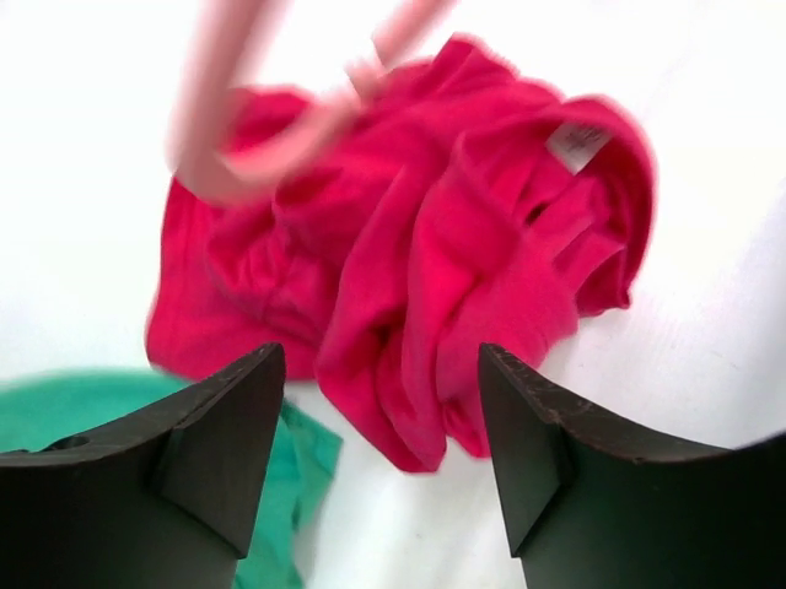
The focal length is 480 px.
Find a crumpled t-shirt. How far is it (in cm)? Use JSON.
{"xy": [430, 271], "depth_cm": 19.2}
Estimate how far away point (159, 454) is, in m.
0.074
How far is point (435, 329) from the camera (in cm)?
18.9
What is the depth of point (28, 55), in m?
0.377
